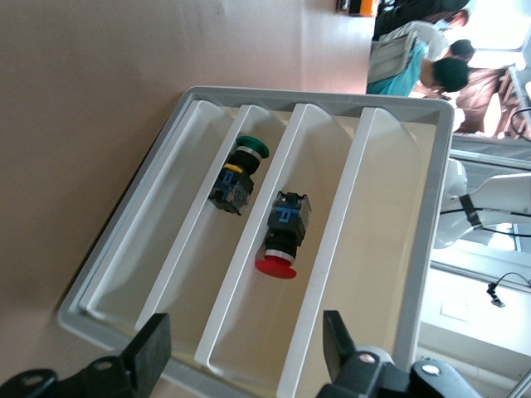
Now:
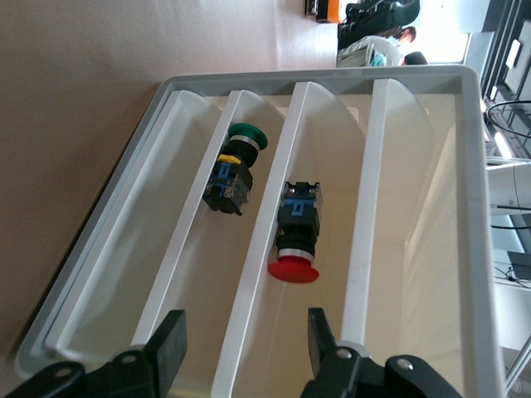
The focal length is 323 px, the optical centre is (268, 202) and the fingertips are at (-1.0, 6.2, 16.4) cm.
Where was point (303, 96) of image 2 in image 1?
[300, 117]
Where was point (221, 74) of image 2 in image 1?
[235, 88]
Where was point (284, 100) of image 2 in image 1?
[288, 116]
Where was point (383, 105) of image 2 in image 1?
[366, 132]
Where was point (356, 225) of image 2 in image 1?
[323, 238]
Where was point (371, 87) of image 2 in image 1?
[360, 113]
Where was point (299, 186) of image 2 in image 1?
[289, 196]
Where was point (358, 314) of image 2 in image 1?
[311, 311]
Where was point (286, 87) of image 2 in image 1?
[290, 105]
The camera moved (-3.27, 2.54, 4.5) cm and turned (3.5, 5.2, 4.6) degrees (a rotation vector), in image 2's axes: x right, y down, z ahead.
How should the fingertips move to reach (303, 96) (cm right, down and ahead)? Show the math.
Same point in image 1: (300, 117)
Lens distortion: small
Corrected for the turn = (300, 117) rotated by (-3.5, -5.2, -4.6) degrees = (264, 137)
Disparity in y = 137 − 96 = 41 px
Pixels from centre = 137 − 202 = -65 px
Depth = (focal length × move down − pixels from centre × move ahead) / disparity = (323 × 2.54 − (-65) × 4.5) / 41 = (820.42 − (-292.5)) / 41 = 1112.92 / 41 = 27.1 cm
Right of the camera = (x − centre x) × depth / focal length = (303 − 268) × 27.1 / 323 = 2.9 cm
Down from the camera = (y − centre y) × depth / focal length = (96 − 202) × 27.1 / 323 = -8.9 cm
From the fingertips = (right, down, depth) − fingertips = (2.9, -8.9, 27.1) − (-1.0, 6.2, 16.4) = (3.9, -15.1, 10.7) cm
Would closing now pinch that exact spot? no
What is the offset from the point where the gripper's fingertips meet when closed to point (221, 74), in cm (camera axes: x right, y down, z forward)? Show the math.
Same point in image 1: (235, 88)
Lens distortion: small
Corrected for the turn = (235, 88) rotated by (-3.5, -5.2, -4.6) degrees = (198, 112)
Disparity in y = 112 − 74 = 38 px
Pixels from centre = 112 − 202 = -90 px
Depth = (focal length × move down − pixels from centre × move ahead) / disparity = (323 × 2.54 − (-90) × 4.5) / 38 = (820.42 − (-405)) / 38 = 1225.42 / 38 = 32.2 cm
Right of the camera ≈ -4.7 cm
Down from the camera ≈ -12.9 cm
From the fingertips = (right, down, depth) − fingertips = (-4.7, -12.9, 32.2) − (-1.0, 6.2, 16.4) = (-3.7, -19.1, 15.8) cm
Would closing now pinch that exact spot? no
